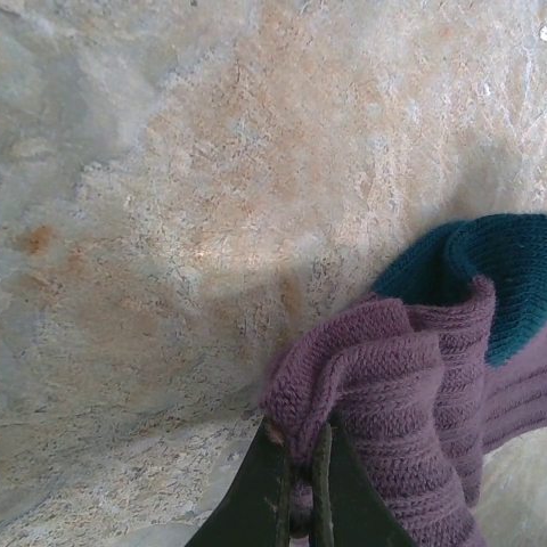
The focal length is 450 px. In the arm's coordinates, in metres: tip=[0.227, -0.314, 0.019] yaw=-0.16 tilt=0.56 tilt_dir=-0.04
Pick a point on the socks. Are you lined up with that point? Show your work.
Socks: at (431, 377)
Where the gripper would land: (269, 396)
Gap right in the picture ≈ 0.024 m
Gap up in the picture ≈ 0.012 m
Picture right, in the arm's axes = (cos(yaw), sin(yaw)) = (cos(-0.16), sin(-0.16)) = (0.987, -0.159)
Picture up, in the arm's axes = (-sin(yaw), cos(yaw)) = (0.159, 0.987)
Move = gap right * picture right + gap up * picture up = 0.024 * (0.987, -0.159) + 0.012 * (0.159, 0.987) = (0.026, 0.008) m
Target = tip + move = (0.227, -0.314) + (0.026, 0.008) = (0.253, -0.306) m
Distance to move = sqrt(0.026^2 + 0.008^2) = 0.027 m
Lined up (within 0.02 m)? 0.027 >= 0.02, so no
